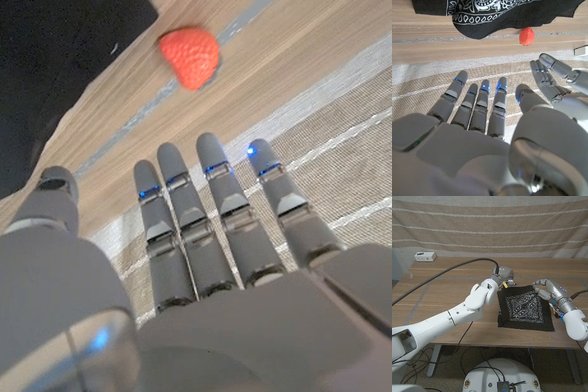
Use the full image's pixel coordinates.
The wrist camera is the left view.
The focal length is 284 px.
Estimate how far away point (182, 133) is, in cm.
41.3
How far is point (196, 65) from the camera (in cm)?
22.9
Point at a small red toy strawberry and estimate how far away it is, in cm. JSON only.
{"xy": [189, 58], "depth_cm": 22.6}
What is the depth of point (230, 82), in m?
0.336
